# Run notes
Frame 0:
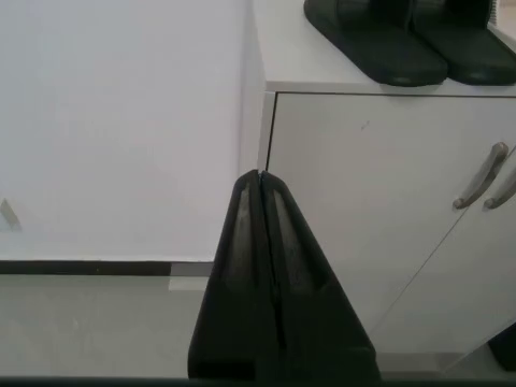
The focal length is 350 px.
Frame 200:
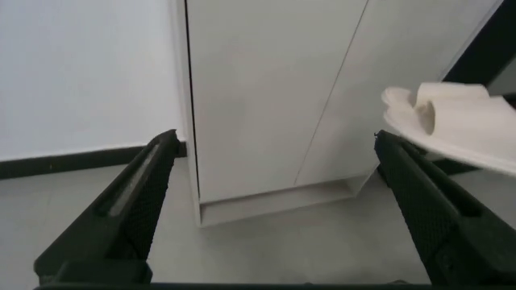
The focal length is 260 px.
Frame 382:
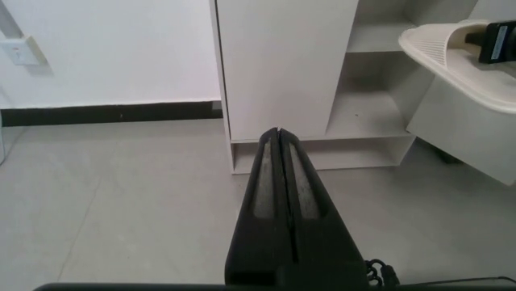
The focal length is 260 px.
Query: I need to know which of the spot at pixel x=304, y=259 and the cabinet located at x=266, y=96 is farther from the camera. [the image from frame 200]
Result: The spot at pixel x=304, y=259
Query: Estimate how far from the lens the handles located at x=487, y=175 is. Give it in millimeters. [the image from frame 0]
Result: 373 mm
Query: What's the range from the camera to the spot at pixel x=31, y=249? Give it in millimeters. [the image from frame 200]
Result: 624 mm
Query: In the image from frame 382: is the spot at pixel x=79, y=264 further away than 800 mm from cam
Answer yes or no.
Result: No
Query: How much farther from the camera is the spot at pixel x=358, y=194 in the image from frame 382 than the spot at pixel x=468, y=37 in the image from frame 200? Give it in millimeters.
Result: 239 mm
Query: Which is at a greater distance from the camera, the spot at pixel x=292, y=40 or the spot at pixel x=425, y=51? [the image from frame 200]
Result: The spot at pixel x=425, y=51
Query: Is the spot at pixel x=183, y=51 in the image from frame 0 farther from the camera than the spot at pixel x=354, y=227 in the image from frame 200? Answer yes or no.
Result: No
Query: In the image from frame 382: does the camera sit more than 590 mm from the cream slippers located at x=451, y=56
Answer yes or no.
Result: No
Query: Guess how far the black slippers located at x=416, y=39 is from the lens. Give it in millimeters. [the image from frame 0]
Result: 334 mm
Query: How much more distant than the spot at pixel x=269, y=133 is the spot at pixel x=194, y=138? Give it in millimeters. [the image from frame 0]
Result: 342 mm
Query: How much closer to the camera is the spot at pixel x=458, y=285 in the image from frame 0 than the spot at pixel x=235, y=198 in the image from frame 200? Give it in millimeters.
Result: 189 mm
